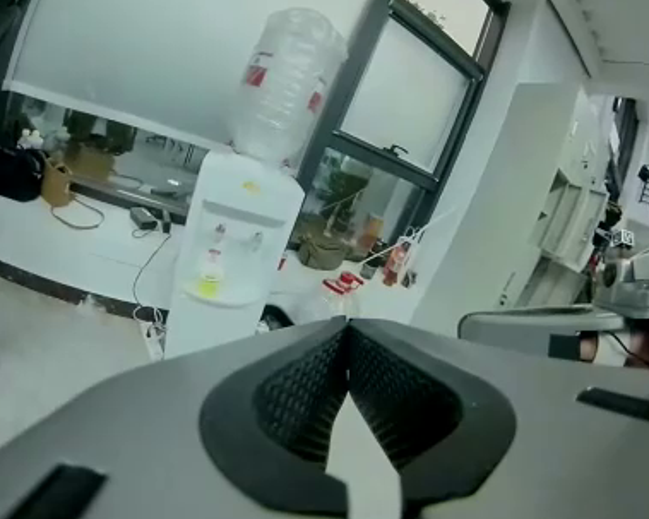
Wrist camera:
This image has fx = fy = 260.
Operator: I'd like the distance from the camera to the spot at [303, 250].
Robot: 4.6 feet.
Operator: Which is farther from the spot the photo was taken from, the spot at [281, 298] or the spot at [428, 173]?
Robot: The spot at [428, 173].
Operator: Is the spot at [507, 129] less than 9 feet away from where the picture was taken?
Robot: Yes.
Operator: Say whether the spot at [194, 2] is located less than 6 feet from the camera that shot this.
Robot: Yes.
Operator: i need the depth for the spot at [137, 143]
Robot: 3.7 feet.
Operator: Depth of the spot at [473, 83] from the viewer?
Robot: 4.4 feet.
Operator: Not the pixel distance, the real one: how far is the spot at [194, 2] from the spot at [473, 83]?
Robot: 5.9 feet.
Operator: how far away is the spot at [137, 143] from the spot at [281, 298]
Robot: 3.7 feet.
